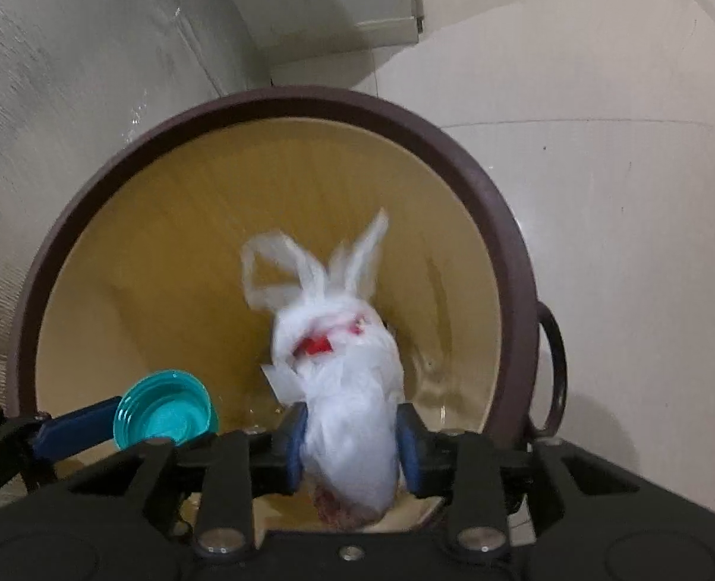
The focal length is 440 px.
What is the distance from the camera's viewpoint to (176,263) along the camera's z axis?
0.913 feet

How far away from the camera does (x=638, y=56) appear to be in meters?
0.845

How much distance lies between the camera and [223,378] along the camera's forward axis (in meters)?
0.370

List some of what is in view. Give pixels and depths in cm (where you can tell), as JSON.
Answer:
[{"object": "knotted white plastic bag", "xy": [340, 367], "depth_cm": 13.6}, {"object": "small dark ring handle", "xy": [557, 360]}]

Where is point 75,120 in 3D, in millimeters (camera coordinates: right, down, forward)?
(-270, -165, 341)

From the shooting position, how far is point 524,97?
83.1 centimetres

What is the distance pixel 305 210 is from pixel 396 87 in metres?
0.736

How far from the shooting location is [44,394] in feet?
0.590

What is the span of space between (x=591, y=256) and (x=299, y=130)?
0.628 metres

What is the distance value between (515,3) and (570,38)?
0.202 meters

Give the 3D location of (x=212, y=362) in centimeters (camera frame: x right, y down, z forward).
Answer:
(-12.0, 5.9, 35.1)

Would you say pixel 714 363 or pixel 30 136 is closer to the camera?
pixel 30 136

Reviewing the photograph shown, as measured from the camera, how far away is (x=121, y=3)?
1.278ft

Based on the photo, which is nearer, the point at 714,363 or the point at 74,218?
the point at 74,218

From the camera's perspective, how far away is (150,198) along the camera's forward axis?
0.234 metres

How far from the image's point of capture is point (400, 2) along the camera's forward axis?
2.790ft

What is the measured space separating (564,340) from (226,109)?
0.604 meters

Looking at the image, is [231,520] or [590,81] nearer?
[231,520]
